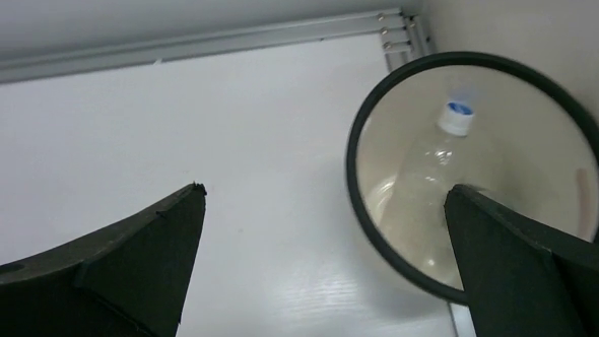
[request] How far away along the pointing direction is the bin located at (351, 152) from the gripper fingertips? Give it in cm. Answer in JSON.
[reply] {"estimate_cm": 10}
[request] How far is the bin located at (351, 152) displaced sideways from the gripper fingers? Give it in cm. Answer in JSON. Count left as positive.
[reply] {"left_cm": -2}
